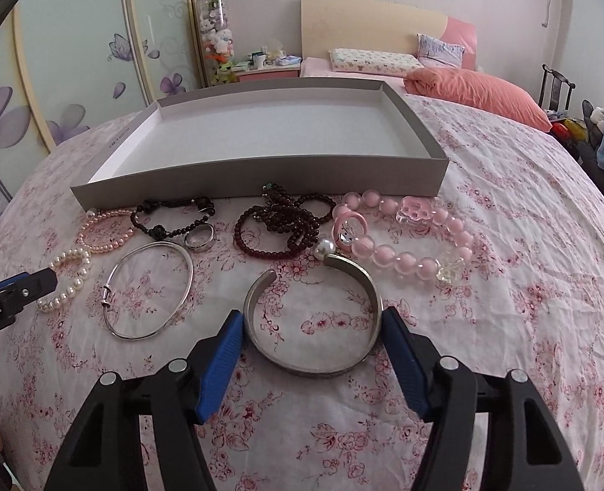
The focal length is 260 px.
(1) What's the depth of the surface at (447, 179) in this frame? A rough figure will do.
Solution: Depth: 8 in.
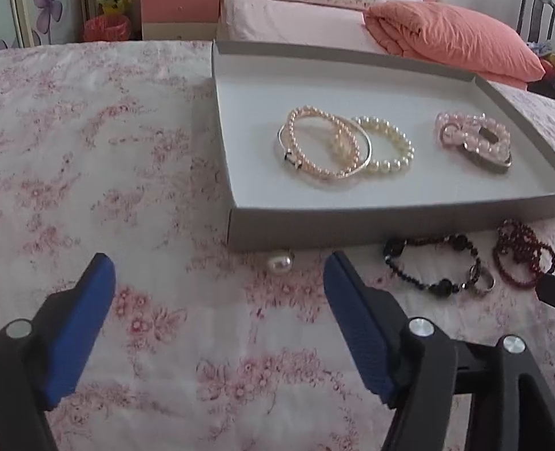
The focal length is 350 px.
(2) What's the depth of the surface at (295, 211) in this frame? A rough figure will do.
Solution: Depth: 7 in.
